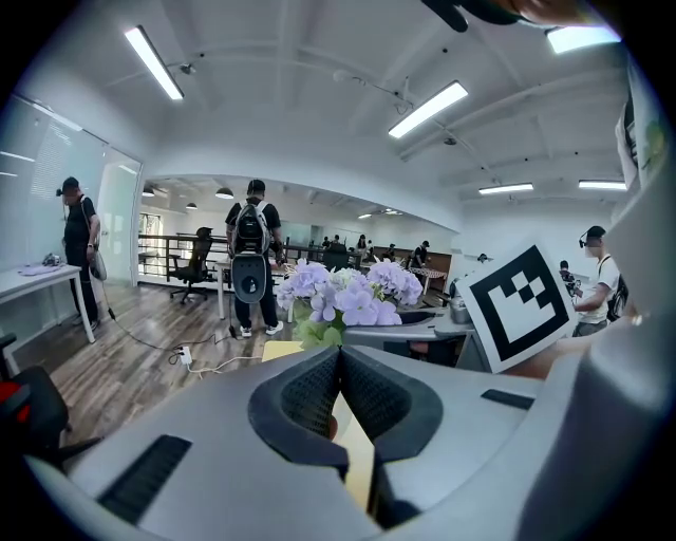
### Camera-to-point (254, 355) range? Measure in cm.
141 centimetres.

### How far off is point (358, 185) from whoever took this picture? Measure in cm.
341 centimetres.

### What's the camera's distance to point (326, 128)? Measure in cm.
285 centimetres.

